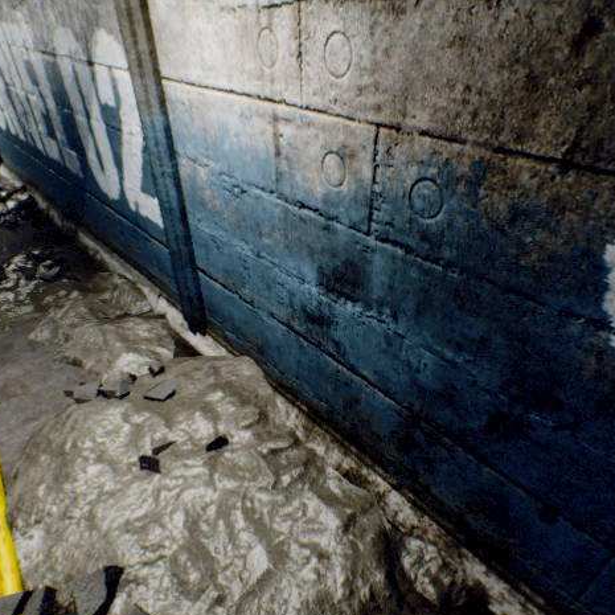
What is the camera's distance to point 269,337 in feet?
7.31

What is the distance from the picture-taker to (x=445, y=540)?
5.47ft

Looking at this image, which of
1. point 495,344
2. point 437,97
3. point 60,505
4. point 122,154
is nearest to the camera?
point 437,97

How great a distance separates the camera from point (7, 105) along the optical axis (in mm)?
4543

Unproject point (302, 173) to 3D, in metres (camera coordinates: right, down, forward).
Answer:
(-0.01, -0.48, 1.54)

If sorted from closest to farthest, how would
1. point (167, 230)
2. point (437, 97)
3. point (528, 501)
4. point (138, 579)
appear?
point (437, 97) < point (528, 501) < point (138, 579) < point (167, 230)

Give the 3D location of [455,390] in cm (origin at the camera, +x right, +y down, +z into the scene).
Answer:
(50, 28, 137)

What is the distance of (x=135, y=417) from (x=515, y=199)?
206 cm

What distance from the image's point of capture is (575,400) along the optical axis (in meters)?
1.05

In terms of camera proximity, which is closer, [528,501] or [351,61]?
[351,61]

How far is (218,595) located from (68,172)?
360 centimetres

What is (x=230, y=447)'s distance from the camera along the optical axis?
2.13m

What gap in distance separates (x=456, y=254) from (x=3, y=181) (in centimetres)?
619

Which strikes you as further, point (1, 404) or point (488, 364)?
point (1, 404)

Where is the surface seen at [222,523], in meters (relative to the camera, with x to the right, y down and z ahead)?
(-0.34, 0.89, 1.77)

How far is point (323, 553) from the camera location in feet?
5.46

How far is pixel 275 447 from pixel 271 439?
65mm

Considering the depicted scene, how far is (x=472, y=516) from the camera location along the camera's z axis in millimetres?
1539

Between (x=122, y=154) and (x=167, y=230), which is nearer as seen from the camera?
(x=167, y=230)

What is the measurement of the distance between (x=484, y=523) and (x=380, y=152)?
1.35 meters

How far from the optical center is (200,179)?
6.97 feet

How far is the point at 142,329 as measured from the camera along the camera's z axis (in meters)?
2.96

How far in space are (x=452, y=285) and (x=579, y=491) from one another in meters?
0.69
